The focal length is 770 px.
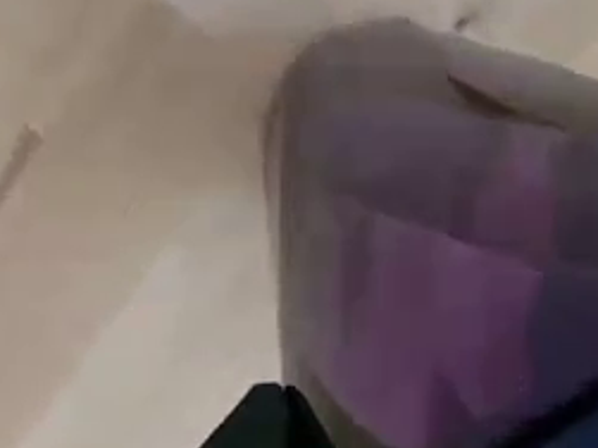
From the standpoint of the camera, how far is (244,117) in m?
0.209

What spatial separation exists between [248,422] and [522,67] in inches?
6.42

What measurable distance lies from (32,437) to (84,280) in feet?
0.173

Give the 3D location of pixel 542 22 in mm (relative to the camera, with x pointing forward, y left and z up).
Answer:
(221, -65, 54)

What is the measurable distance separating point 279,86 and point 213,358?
3.17 inches

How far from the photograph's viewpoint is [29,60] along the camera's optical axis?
192 millimetres

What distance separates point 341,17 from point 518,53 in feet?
0.168

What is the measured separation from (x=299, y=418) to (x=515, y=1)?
16.1cm

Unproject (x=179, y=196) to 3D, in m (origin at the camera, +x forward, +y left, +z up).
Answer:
(0.211, 0.033, 0.007)

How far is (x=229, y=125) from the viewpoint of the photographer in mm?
209

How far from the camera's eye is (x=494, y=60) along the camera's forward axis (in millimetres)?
220

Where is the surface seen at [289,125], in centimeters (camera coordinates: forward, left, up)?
(21.2, 0.3, 2.6)

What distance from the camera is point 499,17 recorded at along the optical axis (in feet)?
0.714

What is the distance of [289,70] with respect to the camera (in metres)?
0.208

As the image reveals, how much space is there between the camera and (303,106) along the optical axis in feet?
0.694

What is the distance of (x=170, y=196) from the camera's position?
0.210 m

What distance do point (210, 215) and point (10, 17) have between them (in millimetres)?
72

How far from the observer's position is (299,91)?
0.691 feet
